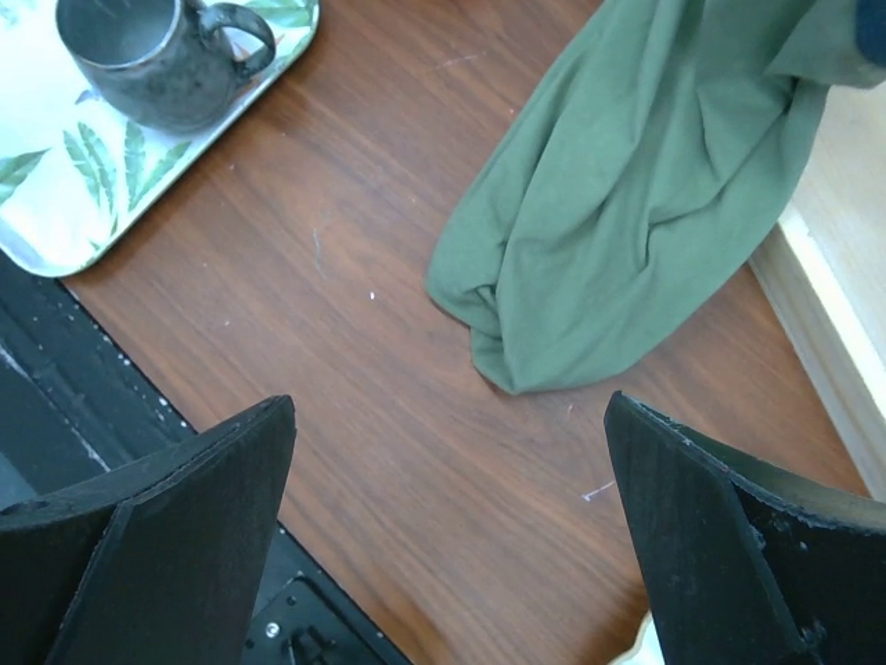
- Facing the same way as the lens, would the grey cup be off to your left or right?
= left
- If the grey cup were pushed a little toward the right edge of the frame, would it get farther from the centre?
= no
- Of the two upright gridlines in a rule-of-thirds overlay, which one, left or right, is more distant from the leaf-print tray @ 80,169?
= right
